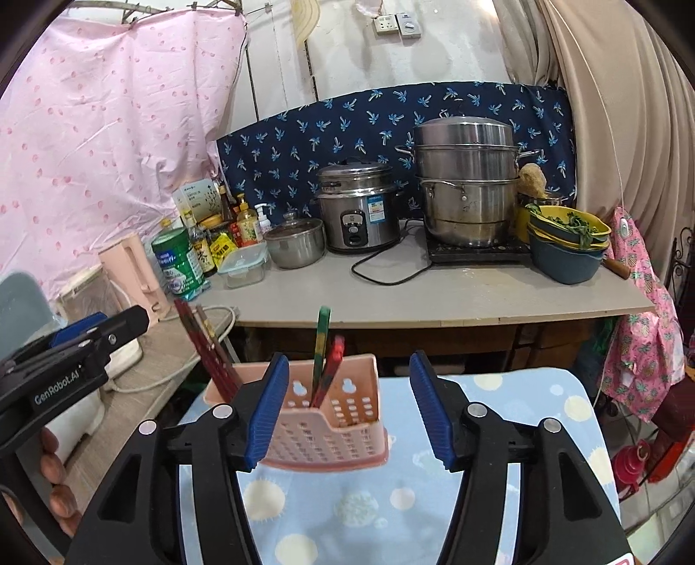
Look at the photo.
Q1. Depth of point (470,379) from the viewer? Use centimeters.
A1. 37.9 cm.

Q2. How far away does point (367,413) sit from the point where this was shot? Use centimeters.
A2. 30.9 cm.

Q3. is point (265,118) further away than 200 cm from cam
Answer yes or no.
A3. No.

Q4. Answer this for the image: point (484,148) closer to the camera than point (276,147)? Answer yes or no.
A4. Yes.

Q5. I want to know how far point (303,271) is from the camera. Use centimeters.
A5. 75.7 cm.

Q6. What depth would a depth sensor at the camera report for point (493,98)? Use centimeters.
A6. 66.2 cm.

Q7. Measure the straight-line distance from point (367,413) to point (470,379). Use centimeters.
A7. 18.3 cm.

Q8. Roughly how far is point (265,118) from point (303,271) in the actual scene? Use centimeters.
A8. 67.4 cm.

